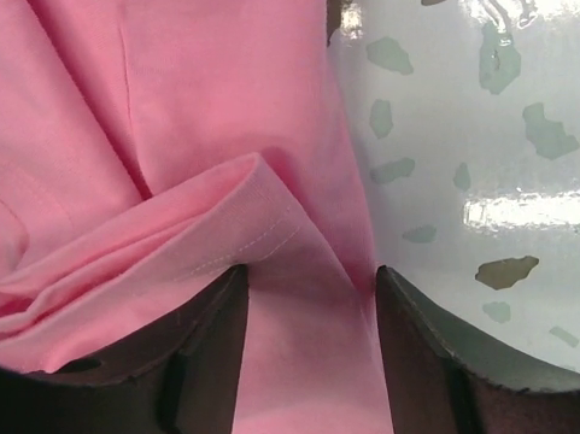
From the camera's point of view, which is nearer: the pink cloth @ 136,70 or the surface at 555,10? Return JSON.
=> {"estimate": "surface at 555,10"}
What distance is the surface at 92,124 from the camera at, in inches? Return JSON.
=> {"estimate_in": 5.9}
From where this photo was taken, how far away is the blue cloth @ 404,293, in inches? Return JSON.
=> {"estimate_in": null}
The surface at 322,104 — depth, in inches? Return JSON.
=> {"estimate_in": 5.1}
